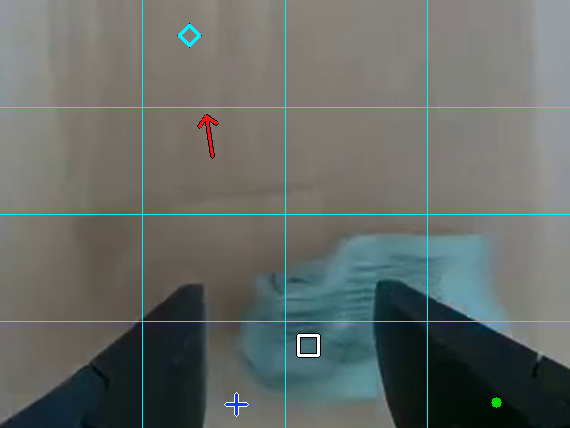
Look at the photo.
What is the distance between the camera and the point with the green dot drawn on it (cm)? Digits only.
7.0
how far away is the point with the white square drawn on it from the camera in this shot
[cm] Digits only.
12.6
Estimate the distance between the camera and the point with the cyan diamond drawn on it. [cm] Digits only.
11.3
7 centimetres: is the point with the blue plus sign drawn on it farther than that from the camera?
yep
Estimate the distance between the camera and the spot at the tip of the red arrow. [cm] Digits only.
11.6
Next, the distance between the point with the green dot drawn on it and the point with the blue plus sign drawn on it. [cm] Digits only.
6.8
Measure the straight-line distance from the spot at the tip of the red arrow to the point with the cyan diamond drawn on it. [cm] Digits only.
1.6
